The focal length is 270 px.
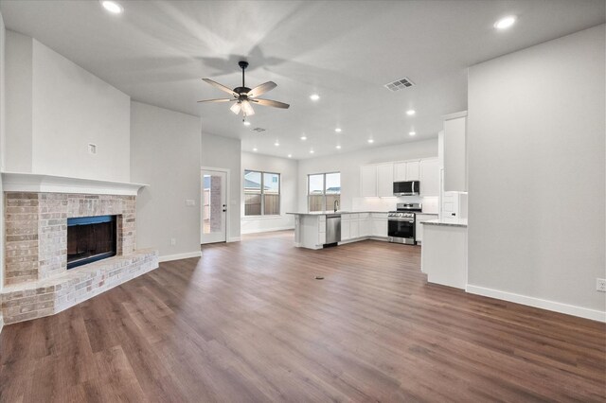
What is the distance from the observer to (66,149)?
11.5 ft

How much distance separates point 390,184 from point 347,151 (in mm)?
2180

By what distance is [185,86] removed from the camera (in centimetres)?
427

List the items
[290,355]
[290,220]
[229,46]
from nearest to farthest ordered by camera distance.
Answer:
[290,355], [229,46], [290,220]

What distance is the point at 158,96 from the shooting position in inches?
186

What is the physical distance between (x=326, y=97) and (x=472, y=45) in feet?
7.31

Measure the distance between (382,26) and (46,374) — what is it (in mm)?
4104

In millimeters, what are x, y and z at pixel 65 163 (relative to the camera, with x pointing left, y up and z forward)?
(3104, 502, 3496)

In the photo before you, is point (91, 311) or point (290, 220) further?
point (290, 220)

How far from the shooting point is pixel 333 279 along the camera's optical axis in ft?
13.8

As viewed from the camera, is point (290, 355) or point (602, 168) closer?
point (290, 355)

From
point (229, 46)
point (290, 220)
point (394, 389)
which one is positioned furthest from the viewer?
point (290, 220)

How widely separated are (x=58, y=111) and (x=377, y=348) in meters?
4.54

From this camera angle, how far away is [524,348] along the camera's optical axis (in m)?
2.21

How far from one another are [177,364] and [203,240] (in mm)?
5722

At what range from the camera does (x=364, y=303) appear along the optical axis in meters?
3.21

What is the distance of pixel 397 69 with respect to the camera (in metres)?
3.69

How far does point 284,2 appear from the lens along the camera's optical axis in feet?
7.98

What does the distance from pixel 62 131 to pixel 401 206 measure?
7.87m

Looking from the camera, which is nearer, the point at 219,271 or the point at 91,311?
the point at 91,311

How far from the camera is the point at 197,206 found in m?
5.85

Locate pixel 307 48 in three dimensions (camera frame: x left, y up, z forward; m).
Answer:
(-0.05, 1.81, 3.16)

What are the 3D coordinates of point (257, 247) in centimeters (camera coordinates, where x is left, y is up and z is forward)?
(121, -121, 702)
